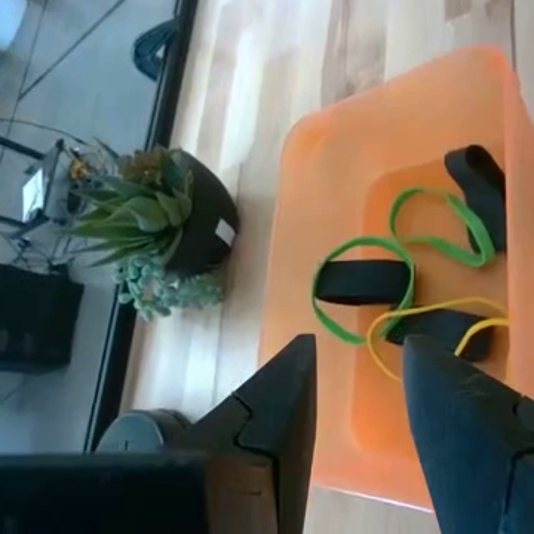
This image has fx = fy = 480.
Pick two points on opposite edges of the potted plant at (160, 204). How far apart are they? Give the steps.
True span ≈ 12.5 cm
Endpoints: (136, 306), (174, 149)
Span in the image = √((174 − 136)² + (306 − 149)²) = 162 px
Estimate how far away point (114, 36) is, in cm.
320.8
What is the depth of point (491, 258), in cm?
23.4
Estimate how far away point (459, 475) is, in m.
0.075
